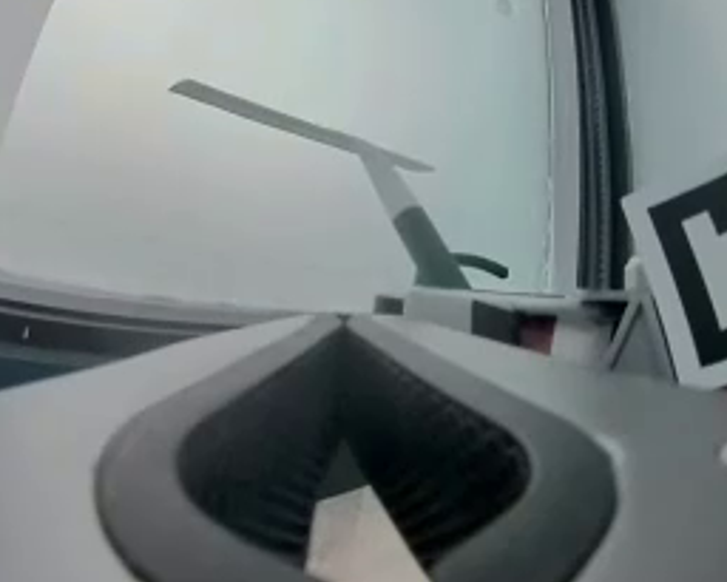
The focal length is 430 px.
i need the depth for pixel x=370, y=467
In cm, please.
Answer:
about 11.9 cm
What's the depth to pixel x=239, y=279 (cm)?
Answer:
about 28.3 cm
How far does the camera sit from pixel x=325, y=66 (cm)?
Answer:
about 30.4 cm
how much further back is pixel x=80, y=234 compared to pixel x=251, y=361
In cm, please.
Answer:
about 11.4 cm
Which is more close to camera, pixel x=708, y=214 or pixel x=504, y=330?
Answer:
pixel x=708, y=214
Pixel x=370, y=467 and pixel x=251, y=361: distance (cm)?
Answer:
about 4.7 cm
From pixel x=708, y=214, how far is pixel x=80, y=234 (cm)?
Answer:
about 26.9 cm
